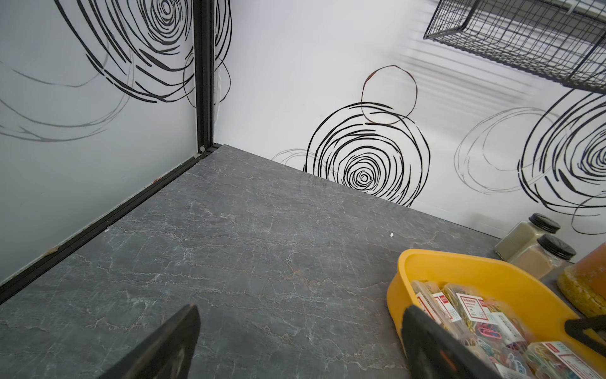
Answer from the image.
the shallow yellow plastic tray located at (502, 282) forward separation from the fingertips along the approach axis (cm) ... 17
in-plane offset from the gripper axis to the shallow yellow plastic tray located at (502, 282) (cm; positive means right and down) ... [31, 18]
